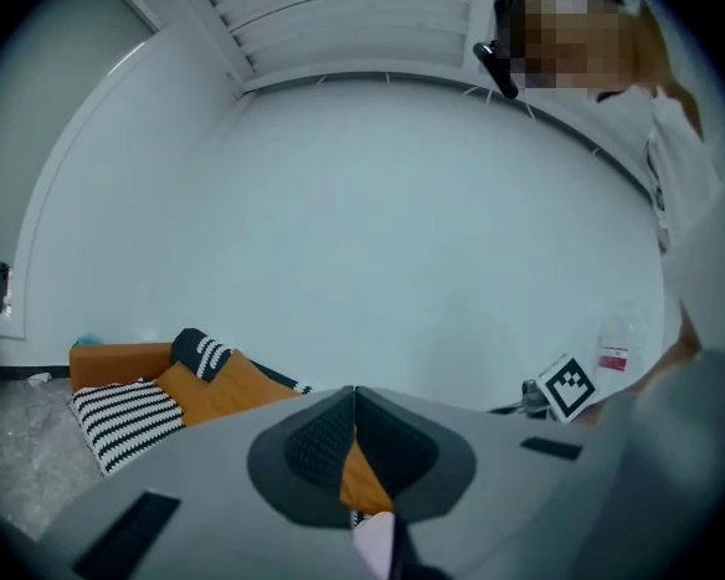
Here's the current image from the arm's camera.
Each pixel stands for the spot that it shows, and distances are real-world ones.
line length the spot at column 312, row 214 to the spot at column 242, row 380: 81.3 centimetres.
3D dist the spot at column 394, row 253 to the spot at column 354, row 370: 51.4 centimetres.
further back: the spot at column 242, row 380 or the spot at column 425, row 140: The spot at column 425, row 140.
Euclidean the spot at column 425, row 140–the spot at column 332, row 282: 96.3 centimetres.
